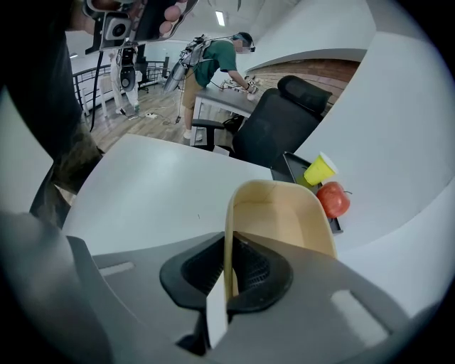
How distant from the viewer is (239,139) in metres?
0.800

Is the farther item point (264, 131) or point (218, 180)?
point (264, 131)

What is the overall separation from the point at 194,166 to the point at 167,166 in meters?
0.065

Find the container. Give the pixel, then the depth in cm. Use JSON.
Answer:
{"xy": [284, 212], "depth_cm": 14.4}

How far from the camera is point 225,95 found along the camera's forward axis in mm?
945

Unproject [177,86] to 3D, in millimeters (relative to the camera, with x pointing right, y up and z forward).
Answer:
(-1737, 3275, 2933)

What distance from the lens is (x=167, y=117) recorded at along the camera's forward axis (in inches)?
70.77

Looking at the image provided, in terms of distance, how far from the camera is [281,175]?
0.950 ft

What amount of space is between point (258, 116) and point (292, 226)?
2.414ft

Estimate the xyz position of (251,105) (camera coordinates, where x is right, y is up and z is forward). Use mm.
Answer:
(255, 759, 982)

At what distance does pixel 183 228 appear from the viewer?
0.561ft

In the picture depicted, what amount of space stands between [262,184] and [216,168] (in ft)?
0.530

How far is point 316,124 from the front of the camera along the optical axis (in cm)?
41.8

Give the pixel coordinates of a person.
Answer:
(212,64)

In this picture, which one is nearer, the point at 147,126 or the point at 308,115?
the point at 308,115

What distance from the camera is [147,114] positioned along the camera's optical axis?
168.7 centimetres

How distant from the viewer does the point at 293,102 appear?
0.497m

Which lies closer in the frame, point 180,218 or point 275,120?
point 180,218

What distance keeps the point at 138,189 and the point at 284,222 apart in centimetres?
26.6
